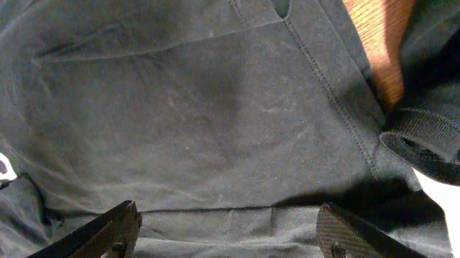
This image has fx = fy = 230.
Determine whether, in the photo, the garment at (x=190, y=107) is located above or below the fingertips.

Above.

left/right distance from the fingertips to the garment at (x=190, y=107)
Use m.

Left 0.034 metres.

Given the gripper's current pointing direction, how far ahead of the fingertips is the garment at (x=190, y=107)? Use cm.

Around 12.7 centimetres.

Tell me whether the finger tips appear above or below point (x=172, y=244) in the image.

Above.

